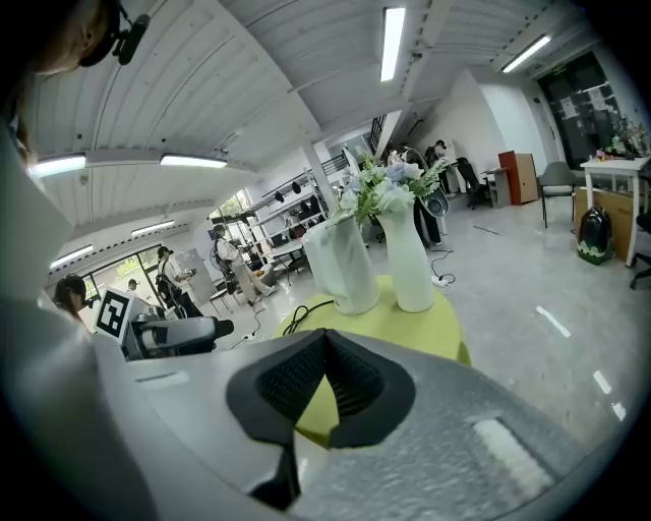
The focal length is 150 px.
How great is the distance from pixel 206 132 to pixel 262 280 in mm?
2805

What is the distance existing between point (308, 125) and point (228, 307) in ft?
13.62

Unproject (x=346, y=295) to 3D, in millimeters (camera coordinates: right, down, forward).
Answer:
(46, 95, 361)

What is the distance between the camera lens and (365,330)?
0.33 meters

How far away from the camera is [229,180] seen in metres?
3.34

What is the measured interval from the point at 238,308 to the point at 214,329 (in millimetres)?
3080

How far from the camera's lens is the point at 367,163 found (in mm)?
257

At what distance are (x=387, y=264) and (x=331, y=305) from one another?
1.77m

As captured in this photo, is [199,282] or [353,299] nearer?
[353,299]

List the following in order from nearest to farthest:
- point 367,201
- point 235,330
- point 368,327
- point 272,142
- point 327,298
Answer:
point 367,201 → point 368,327 → point 327,298 → point 235,330 → point 272,142

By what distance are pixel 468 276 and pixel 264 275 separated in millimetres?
3327

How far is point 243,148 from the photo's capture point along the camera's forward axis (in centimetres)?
240.8

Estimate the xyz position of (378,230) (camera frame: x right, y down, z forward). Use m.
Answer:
(1.135, -0.563, 3.252)

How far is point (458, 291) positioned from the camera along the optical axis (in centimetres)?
101.1

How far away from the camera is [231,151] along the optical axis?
2299 millimetres

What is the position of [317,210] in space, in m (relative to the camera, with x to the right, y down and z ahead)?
(-0.188, -0.917, 2.979)

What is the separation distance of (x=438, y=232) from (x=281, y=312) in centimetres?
237.1

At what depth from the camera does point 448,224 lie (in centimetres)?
234.7

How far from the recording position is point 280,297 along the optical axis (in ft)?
7.91

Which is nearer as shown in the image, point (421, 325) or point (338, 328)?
point (421, 325)

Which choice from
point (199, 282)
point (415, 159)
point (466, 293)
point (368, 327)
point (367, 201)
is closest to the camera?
point (367, 201)

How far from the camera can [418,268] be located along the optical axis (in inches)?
11.12

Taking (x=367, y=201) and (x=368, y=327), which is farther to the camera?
(x=368, y=327)
